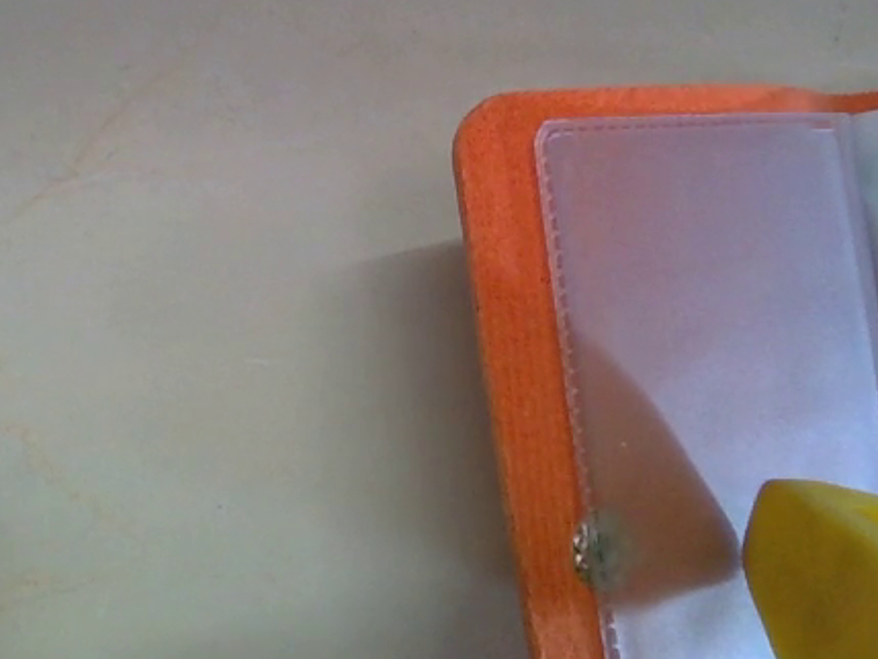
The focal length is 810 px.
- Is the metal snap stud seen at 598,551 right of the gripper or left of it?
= right
